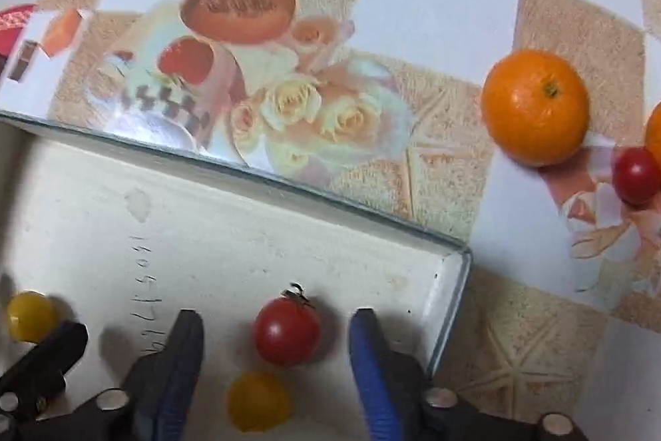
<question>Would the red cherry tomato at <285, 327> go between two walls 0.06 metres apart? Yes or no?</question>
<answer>Yes</answer>
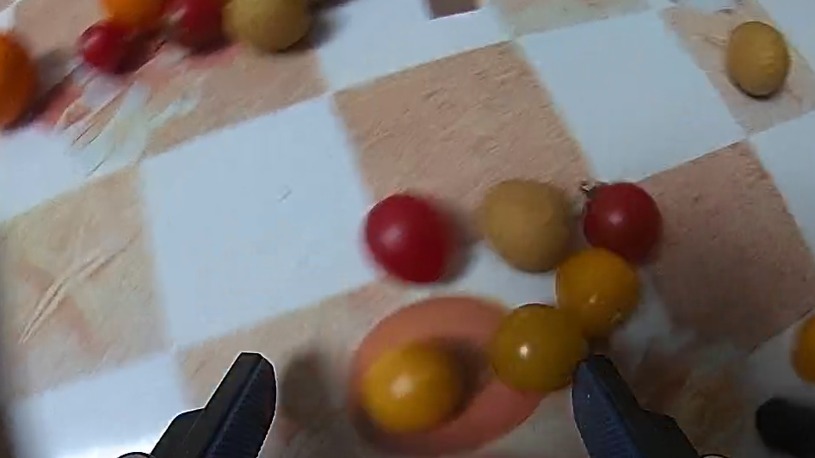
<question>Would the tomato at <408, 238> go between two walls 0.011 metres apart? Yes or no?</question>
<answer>No</answer>
